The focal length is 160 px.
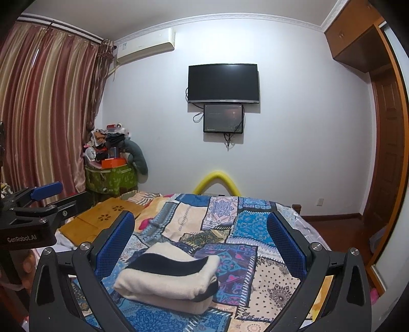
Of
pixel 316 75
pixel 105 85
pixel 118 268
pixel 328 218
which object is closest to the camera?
pixel 118 268

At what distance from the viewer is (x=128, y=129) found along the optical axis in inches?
72.97

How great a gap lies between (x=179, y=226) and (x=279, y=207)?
22.11 inches

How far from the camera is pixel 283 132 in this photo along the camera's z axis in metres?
1.438

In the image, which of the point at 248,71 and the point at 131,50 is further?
the point at 131,50

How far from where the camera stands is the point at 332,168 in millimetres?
1355

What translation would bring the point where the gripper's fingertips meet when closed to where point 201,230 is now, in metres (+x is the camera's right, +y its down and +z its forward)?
(0.008, 0.258, 0.592)

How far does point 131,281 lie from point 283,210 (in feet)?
2.686

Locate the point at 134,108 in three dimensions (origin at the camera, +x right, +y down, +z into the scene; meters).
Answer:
(-0.825, -0.774, 1.779)

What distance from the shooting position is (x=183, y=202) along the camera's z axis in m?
0.922

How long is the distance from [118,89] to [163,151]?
3.820 ft

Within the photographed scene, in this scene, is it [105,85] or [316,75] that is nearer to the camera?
[316,75]

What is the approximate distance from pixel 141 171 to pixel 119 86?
1254 mm

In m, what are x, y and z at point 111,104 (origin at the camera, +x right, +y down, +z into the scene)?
(-1.263, -0.932, 1.859)

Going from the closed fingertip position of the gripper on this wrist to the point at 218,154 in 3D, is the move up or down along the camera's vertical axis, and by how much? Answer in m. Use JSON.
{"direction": "up", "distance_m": 0.200}

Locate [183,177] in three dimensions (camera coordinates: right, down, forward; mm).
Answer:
(-188, 93, 1796)

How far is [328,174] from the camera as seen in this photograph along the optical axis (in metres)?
1.382

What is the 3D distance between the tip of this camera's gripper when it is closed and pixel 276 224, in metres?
0.062

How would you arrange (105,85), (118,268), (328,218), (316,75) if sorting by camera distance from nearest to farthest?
(118,268) → (316,75) → (328,218) → (105,85)

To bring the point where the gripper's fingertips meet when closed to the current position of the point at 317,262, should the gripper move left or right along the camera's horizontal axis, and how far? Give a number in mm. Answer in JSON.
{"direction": "right", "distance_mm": 60}

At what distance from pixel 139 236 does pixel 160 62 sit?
191.2cm

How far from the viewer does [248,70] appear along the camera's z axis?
1.323 metres

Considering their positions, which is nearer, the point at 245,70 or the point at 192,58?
the point at 245,70

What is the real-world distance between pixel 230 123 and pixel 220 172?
529 millimetres

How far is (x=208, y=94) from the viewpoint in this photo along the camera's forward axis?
1471 mm

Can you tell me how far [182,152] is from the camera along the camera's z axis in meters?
1.740

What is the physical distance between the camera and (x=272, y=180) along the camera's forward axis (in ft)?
5.131
